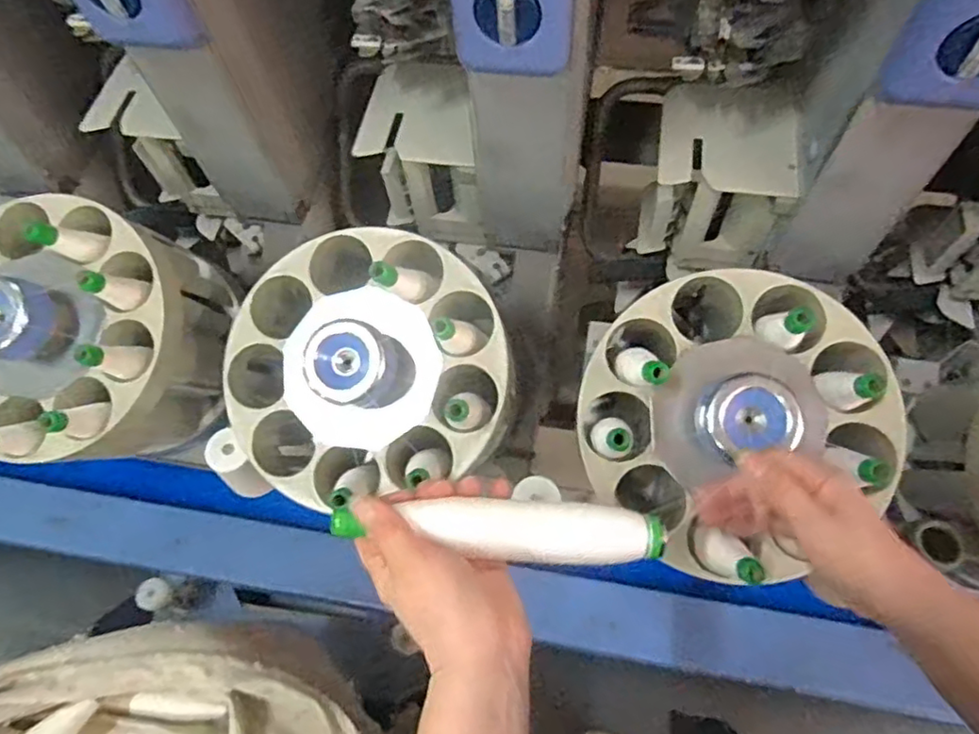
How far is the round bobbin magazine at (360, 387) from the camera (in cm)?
55.1
